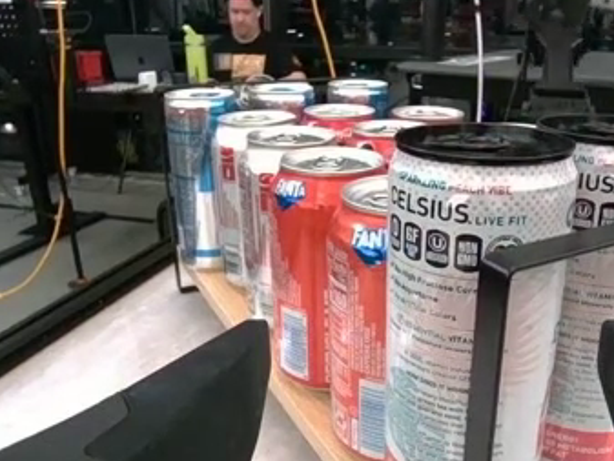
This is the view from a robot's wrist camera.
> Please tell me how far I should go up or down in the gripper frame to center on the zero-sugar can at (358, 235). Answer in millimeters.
21 millimeters down
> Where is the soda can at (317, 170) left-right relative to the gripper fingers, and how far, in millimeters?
39 millimeters to the left
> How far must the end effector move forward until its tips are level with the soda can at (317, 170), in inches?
7.1 inches
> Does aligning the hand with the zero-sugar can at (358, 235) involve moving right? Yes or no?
No
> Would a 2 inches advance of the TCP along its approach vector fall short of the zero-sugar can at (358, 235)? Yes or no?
Yes
